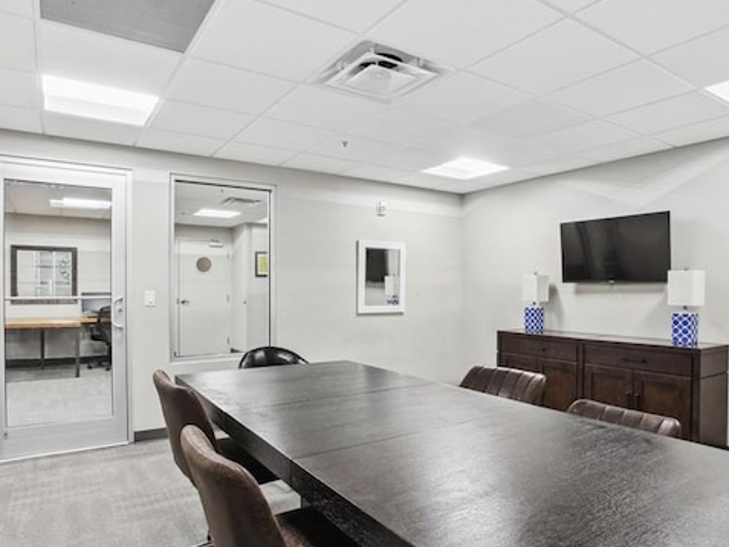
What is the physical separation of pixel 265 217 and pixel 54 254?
1870 millimetres

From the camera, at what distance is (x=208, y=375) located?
2947mm

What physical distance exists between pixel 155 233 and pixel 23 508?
7.48 ft

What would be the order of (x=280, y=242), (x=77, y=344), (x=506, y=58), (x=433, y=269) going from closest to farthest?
(x=506, y=58)
(x=77, y=344)
(x=280, y=242)
(x=433, y=269)

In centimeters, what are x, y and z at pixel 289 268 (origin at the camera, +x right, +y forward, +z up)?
(-75, 512, 5)

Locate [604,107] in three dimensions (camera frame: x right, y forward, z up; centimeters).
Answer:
(158, 337, 109)

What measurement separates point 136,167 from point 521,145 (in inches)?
129

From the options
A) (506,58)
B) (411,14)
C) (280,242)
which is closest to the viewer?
(411,14)

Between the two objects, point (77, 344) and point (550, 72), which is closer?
point (550, 72)

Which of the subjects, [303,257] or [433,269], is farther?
[433,269]

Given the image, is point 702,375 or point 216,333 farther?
point 216,333

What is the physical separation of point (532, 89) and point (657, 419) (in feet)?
6.71

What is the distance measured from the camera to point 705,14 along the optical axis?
2.26 metres

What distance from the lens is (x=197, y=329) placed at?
5.11 metres

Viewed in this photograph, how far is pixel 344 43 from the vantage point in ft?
8.45

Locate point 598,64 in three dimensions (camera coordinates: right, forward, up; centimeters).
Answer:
(125, 275, 111)

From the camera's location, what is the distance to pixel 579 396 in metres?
4.33

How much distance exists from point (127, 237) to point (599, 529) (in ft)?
13.9

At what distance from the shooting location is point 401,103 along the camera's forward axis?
3.36 m

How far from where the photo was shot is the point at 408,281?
5.98 meters

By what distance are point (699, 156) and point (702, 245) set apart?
716mm

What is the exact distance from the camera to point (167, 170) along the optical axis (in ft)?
15.0

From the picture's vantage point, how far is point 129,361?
4322mm
